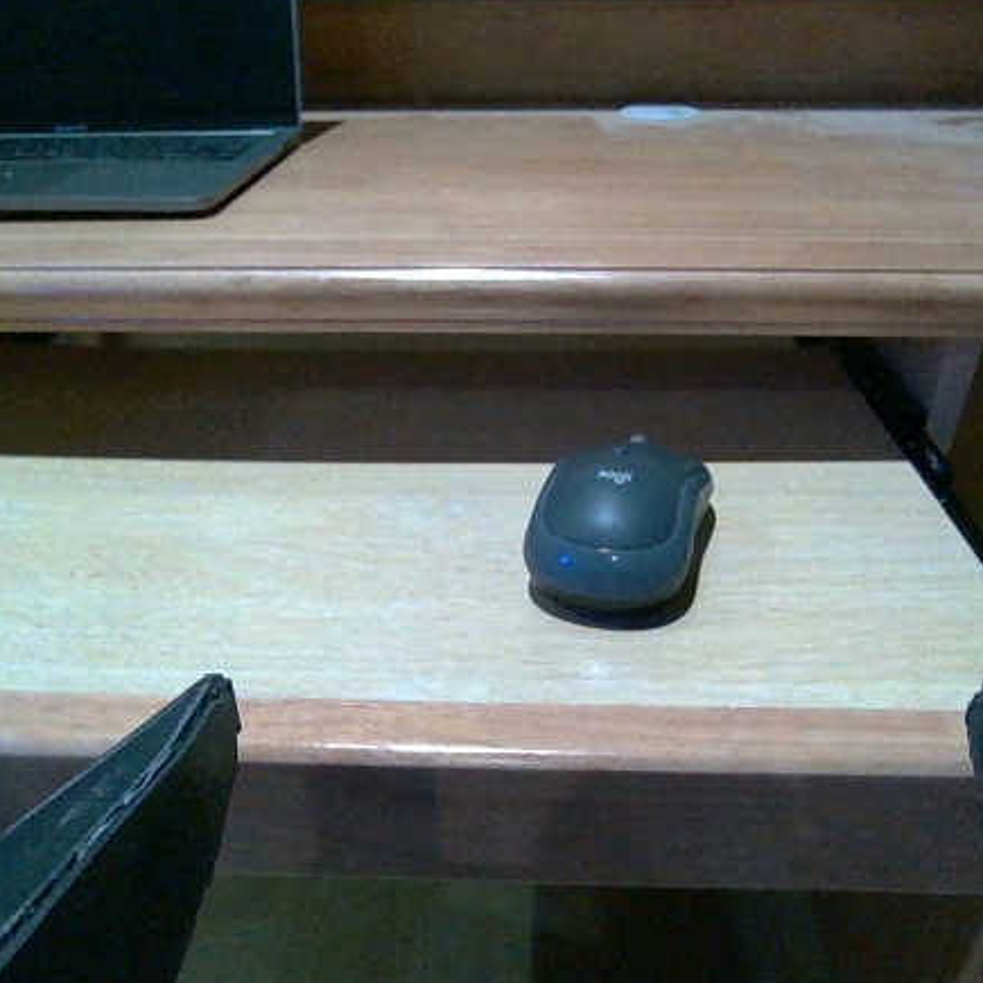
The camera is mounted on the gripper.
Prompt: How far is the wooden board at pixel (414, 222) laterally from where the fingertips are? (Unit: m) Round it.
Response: Left 0.06 m.

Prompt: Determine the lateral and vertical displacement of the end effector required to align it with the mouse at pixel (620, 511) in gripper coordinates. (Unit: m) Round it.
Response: Right 0.02 m; down 0.07 m.

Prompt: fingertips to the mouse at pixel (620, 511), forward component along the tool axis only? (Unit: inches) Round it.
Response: 7 in.

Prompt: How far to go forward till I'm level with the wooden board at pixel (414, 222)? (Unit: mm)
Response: 351 mm.

